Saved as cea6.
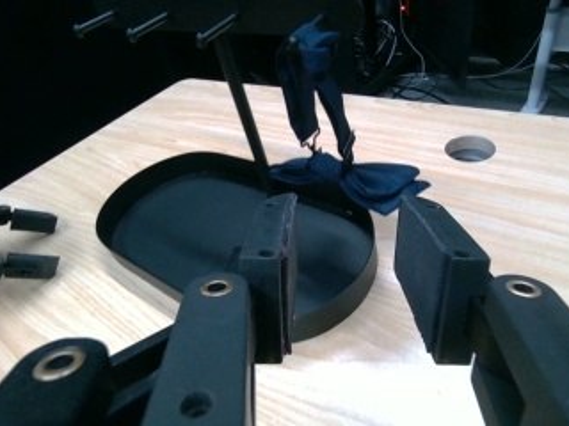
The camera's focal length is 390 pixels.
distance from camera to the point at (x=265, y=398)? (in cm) 25.0
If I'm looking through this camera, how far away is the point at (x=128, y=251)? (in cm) 39.4
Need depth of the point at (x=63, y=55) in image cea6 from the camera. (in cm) 108.4
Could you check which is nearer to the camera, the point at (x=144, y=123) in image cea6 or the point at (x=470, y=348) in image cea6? point at (x=470, y=348) in image cea6
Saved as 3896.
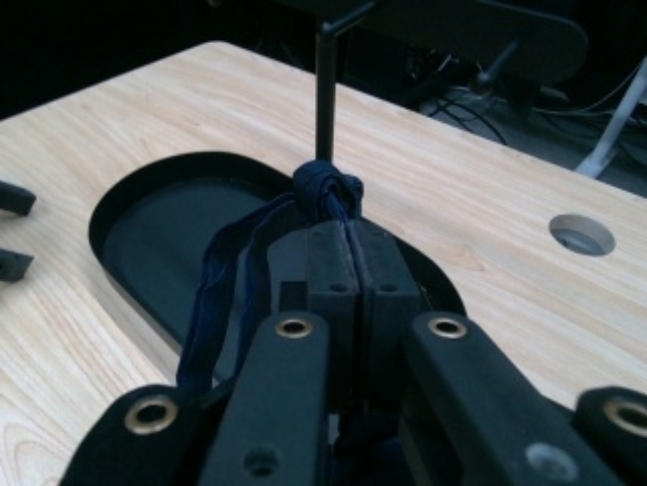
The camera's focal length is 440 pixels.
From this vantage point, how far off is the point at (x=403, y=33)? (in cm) 20.4
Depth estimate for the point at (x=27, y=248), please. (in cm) 34.1
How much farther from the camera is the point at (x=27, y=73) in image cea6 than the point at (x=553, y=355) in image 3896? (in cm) 75.1
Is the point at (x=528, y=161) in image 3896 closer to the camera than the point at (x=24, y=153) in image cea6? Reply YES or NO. YES.
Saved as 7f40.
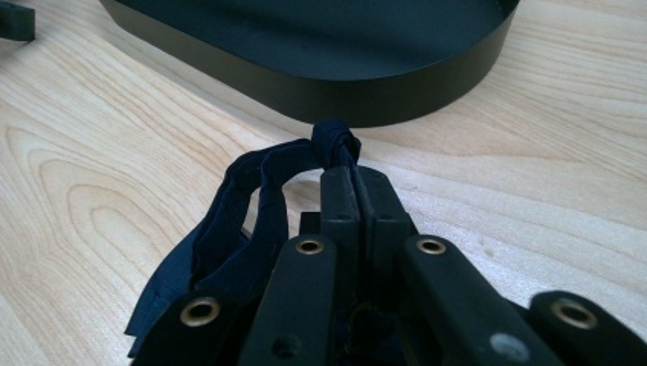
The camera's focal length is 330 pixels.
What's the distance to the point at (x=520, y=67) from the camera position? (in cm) 15.9
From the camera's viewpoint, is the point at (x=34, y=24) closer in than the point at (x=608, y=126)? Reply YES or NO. NO.
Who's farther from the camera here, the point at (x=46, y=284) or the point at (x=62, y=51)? point at (x=62, y=51)
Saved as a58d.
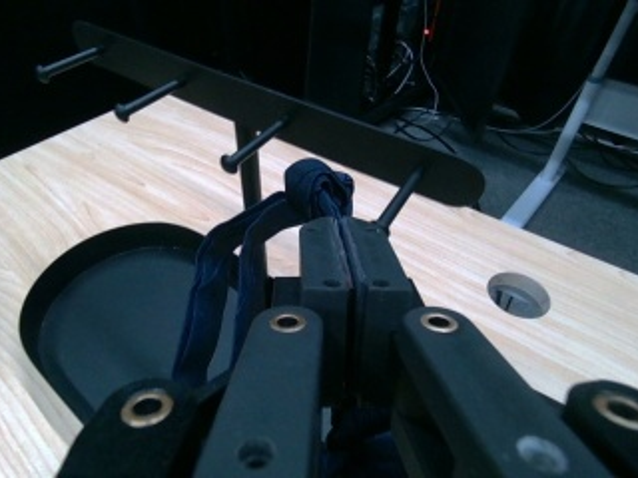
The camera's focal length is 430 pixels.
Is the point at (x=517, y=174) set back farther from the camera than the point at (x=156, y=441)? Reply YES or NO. YES.
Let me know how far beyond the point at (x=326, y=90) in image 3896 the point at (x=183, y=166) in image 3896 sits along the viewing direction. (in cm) 13.0
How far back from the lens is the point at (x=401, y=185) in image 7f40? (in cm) 13.7
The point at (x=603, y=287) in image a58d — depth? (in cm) 37.5
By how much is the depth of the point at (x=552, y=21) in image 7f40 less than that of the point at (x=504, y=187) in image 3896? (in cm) 23.4
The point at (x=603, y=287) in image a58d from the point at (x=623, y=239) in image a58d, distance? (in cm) 124.9
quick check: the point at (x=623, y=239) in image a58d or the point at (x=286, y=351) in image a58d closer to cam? point at (x=286, y=351) in image a58d
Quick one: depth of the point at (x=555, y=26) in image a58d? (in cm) 159.8
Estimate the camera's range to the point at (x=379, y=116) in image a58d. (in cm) 176.3
